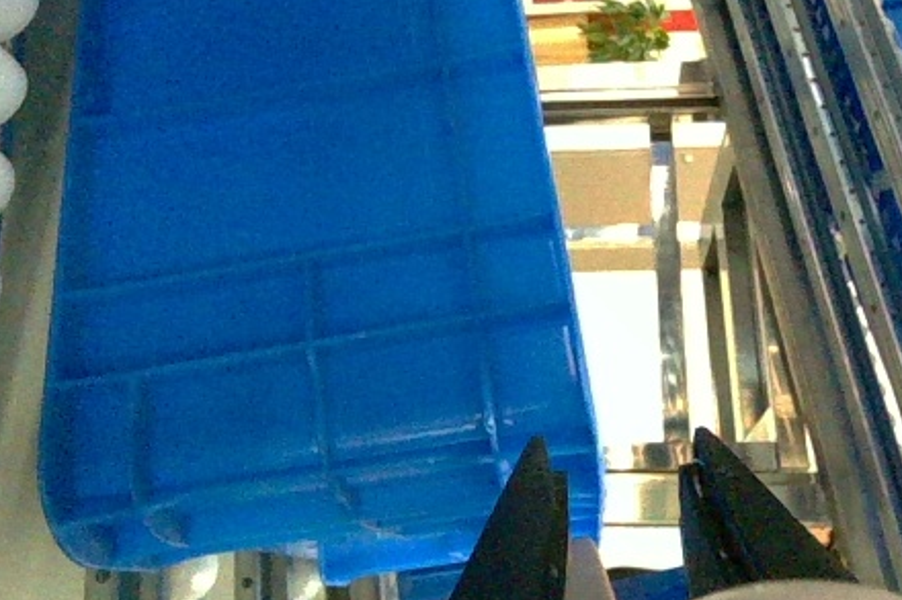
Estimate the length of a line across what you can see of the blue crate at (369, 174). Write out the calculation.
Actual size ≈ 15.1 cm
Edges: (66, 174), (550, 174)
Size in pixels = 550 - 66 = 484 px
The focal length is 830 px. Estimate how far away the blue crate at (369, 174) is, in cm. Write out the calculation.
Depth = focal length × actual size / size in pixels = 830 × 15.1 / 484 = 25.9 cm
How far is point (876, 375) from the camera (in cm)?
84.0
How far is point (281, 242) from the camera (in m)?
0.248
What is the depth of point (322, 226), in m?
0.249
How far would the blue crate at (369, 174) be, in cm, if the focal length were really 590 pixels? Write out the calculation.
Depth = focal length × actual size / size in pixels = 590 × 15.1 / 484 = 18.4 cm
